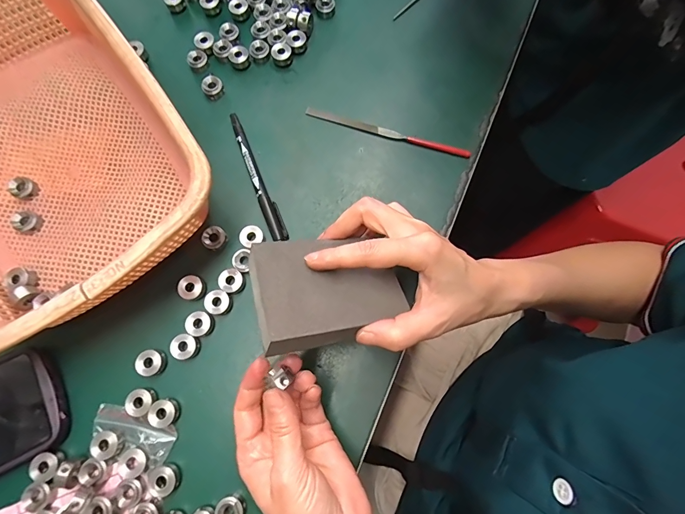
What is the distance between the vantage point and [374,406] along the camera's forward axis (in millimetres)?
273

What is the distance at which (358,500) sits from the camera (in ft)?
0.721

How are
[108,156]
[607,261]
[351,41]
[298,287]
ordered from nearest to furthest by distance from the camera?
[298,287], [607,261], [108,156], [351,41]

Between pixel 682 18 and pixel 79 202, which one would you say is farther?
pixel 79 202

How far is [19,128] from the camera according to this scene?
32.9 cm

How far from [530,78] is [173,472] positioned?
55.7 cm

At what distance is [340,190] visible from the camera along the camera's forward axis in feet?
1.054

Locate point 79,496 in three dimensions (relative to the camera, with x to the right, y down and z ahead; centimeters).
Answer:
(-18.0, 16.4, 24.4)

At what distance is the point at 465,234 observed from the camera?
0.724m

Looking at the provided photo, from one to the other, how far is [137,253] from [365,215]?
0.151 m

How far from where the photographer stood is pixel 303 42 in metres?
0.352

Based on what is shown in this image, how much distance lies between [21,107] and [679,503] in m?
0.525

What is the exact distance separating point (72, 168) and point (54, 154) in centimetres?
2.3

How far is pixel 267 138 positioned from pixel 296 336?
0.206 metres

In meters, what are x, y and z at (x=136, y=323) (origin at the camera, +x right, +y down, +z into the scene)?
(-0.167, 0.054, 0.288)

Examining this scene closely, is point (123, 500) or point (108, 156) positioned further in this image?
point (108, 156)

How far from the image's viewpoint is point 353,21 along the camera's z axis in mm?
371

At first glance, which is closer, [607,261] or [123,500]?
[123,500]

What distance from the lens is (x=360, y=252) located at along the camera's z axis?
0.723 feet

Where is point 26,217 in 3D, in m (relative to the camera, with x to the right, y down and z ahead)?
(-0.272, -0.034, 0.307)

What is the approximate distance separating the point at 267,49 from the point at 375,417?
351mm

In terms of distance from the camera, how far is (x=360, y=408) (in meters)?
0.273

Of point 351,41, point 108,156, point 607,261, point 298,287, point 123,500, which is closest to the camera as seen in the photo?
point 298,287
